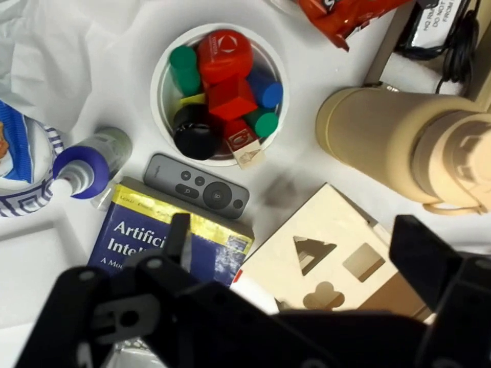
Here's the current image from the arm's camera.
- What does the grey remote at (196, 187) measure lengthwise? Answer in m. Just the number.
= 0.140
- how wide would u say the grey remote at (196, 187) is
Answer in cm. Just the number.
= 4.6
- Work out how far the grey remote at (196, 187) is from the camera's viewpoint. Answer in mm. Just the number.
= 497
